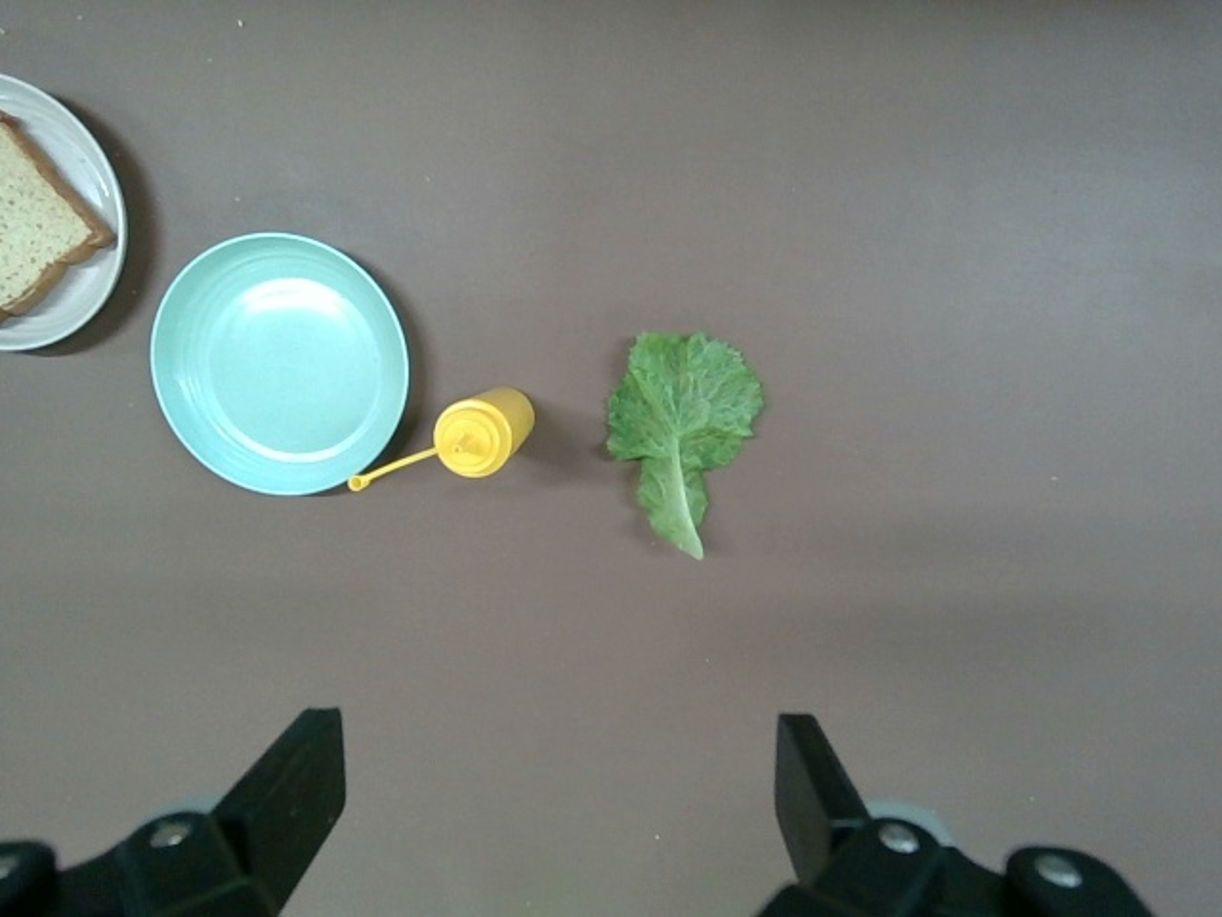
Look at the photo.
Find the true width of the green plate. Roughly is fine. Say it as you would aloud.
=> twenty centimetres
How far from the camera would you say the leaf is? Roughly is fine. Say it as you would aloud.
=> fifty-six centimetres
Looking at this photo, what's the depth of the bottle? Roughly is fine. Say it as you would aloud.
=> forty-four centimetres
